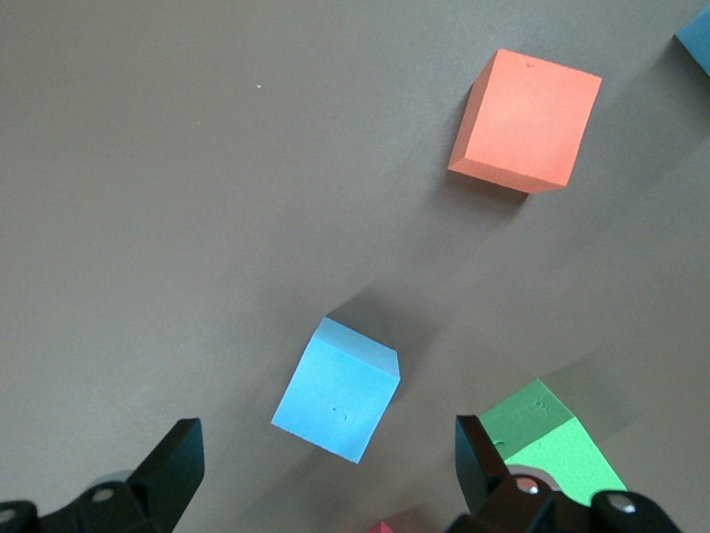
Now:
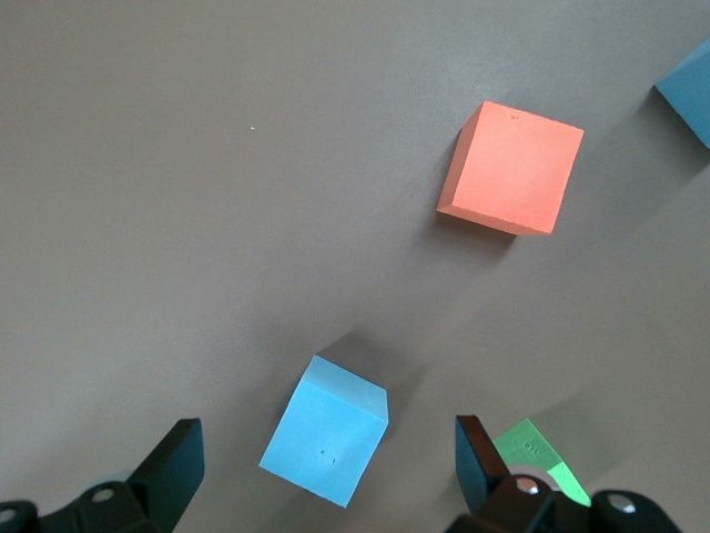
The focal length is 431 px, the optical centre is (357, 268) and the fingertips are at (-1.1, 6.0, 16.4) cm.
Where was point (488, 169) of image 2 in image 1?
[502, 120]
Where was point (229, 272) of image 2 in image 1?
[236, 235]
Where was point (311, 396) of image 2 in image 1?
[322, 354]
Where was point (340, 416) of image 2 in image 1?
[351, 375]
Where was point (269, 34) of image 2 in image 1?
out of view
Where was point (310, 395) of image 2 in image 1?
[321, 353]
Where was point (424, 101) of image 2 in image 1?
[434, 56]
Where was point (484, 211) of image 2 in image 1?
[497, 164]
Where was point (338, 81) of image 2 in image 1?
[346, 36]
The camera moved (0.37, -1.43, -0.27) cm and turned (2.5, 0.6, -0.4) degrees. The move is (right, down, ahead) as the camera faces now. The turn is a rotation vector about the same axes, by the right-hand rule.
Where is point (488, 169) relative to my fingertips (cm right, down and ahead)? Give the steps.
Match in image 1: (502, 120)
Lens distortion: small
Without the rotation = (502, 120) rotated by (-2.5, -0.6, 0.4) degrees = (496, 142)
Disparity in y = 142 − 169 = -27 px
Pixels from centre = 142 − 268 = -126 px
Depth = (focal length × move down − pixels from centre × move ahead) ÷ disparity = (431 × (-1.43) − (-126) × (-0.27)) ÷ (-27) = (-616.33 − 34.02) ÷ (-27) = -650.35 ÷ (-27) = 24.1 cm
Right of the camera = (x − centre x) × depth ÷ focal length = (488 − 357) × 24.1 ÷ 431 = 7.3 cm
Down from the camera = (y − centre y) × depth ÷ focal length = (169 − 268) × 24.1 ÷ 431 = -5.5 cm
From the fingertips = (right, down, depth) − fingertips = (7.3, -5.5, 24.1) − (-1.1, 6.0, 16.4) = (8.4, -11.5, 7.7) cm
Between the fingers? no
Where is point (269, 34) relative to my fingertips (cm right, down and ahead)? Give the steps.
Match in image 1: out of view, so can't triangulate
Estimated depth ≈ 30.0 cm
Right of the camera = (x − centre x) × depth ÷ focal length = (269 − 357) × 30.0 ÷ 431 = -6.1 cm
Down from the camera = (y − centre y) × depth ÷ focal length = (34 − 268) × 30.0 ÷ 431 = -16.3 cm
From the fingertips = (right, down, depth) − fingertips = (-6.1, -16.3, 30.0) − (-1.1, 6.0, 16.4) = (-5.0, -22.3, 13.6) cm
Between the fingers? no
